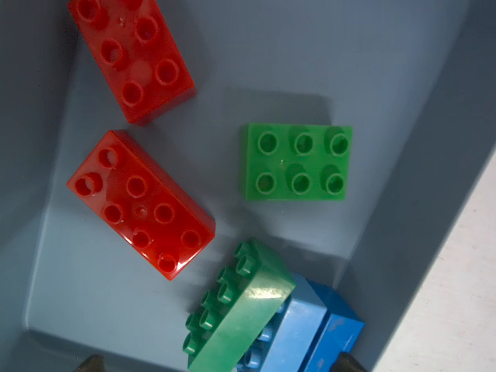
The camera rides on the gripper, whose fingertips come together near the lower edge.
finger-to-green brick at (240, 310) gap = 3 cm
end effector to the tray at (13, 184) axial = 5 cm
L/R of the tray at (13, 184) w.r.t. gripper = Left
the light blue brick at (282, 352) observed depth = 13 cm
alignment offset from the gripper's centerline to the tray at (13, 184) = Left by 9 cm and up by 5 cm
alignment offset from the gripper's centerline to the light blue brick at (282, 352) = Right by 3 cm and down by 3 cm
